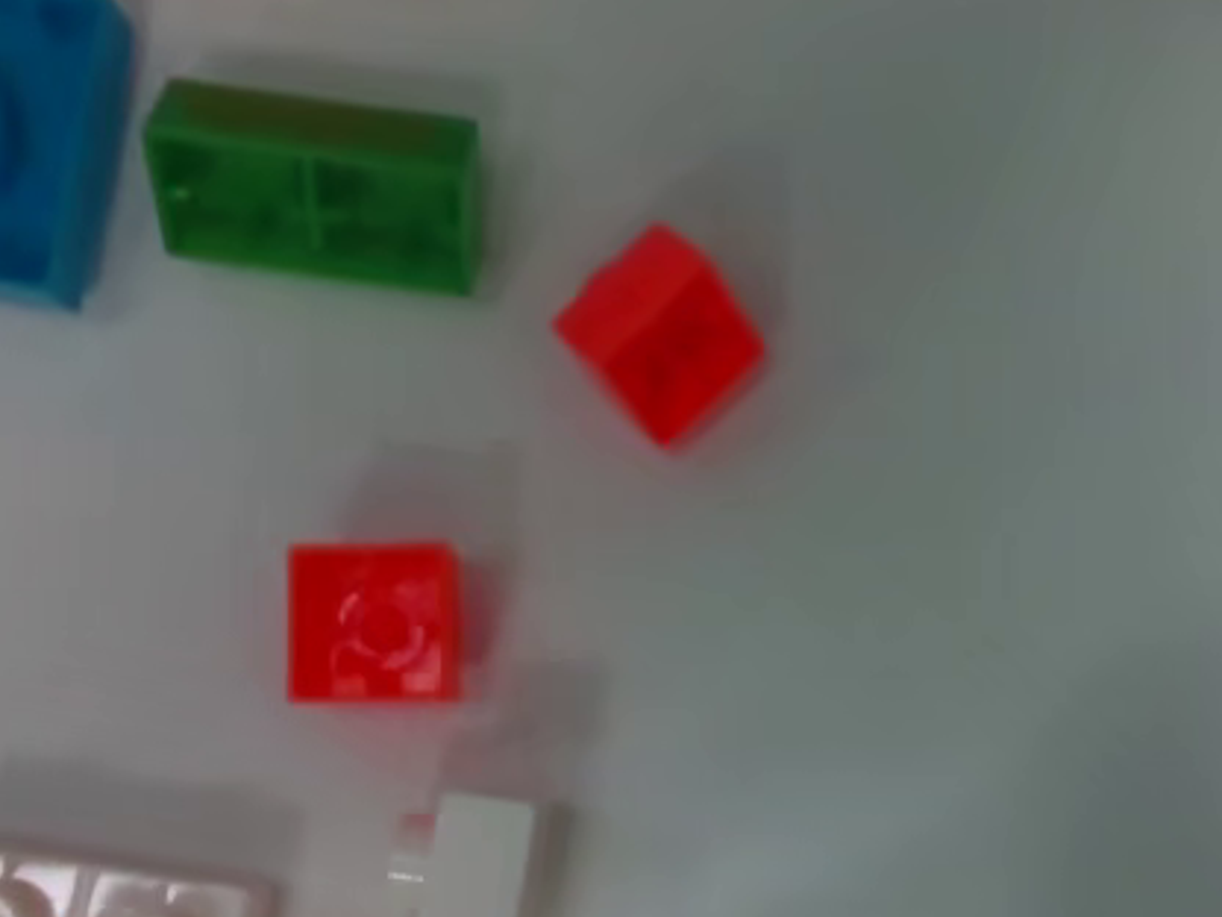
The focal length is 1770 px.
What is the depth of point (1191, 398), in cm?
19.3
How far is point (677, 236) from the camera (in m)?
0.18
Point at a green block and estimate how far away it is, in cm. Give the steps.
Position in the image: (330, 189)
Edge pixels: (149, 163), (477, 210)
Span in pixels = √((477 - 149)² + (210 - 163)²) = 331 px
True span ≈ 3.2 cm
Distance from the camera = focal length · true span / span in pixels = 1770 · 3.2 / 331 = 17.1 cm
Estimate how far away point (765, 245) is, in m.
0.19
